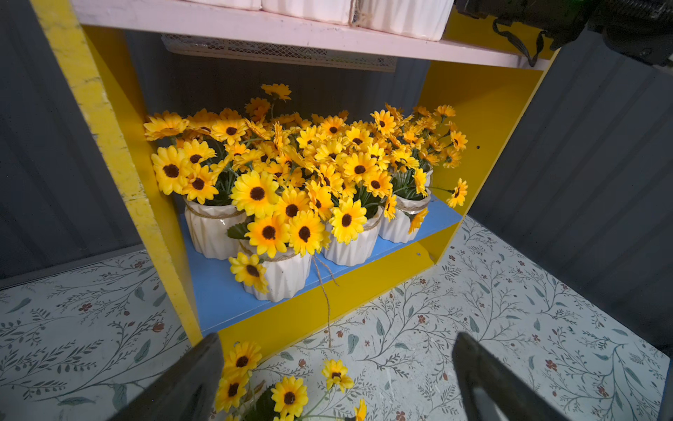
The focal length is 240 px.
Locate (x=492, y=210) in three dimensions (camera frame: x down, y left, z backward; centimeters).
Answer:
(0.1, -50.4, -76.2)

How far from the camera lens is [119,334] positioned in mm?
360

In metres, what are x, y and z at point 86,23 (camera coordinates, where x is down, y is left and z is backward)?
(-0.074, 0.106, -0.100)

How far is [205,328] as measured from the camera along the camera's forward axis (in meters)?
0.253

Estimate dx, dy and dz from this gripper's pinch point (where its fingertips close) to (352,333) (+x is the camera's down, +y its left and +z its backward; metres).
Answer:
(0.153, -0.029, -0.323)

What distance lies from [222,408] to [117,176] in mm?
211

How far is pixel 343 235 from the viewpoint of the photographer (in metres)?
0.210

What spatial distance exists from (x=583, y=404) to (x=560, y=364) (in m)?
0.056

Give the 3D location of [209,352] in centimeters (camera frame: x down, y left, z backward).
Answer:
(4.9, 4.6, -8.6)

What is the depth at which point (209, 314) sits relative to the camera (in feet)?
0.866

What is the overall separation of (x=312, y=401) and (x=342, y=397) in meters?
0.044

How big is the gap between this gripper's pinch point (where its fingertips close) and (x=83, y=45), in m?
0.161

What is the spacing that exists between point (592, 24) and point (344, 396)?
1.676ft

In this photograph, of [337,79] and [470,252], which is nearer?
[337,79]

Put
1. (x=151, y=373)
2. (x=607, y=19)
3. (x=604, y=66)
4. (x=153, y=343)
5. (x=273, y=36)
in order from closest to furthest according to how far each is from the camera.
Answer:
1. (x=273, y=36)
2. (x=607, y=19)
3. (x=151, y=373)
4. (x=153, y=343)
5. (x=604, y=66)

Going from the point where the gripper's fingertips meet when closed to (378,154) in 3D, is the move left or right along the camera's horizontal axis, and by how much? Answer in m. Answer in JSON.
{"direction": "right", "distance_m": 0.050}

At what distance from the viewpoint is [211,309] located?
0.882 ft

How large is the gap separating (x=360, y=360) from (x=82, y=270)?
51.7cm

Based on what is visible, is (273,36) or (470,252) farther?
(470,252)

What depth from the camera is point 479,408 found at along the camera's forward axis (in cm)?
7.9

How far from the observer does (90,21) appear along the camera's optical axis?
0.100 meters

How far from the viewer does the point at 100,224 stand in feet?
1.475

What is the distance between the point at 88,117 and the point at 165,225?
100mm

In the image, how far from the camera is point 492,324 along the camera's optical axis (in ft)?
1.549

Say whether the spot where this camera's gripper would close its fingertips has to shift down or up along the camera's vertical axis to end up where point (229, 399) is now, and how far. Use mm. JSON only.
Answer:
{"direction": "down", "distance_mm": 121}

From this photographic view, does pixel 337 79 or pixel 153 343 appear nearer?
pixel 153 343

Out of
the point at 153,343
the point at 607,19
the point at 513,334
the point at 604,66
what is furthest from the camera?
the point at 604,66
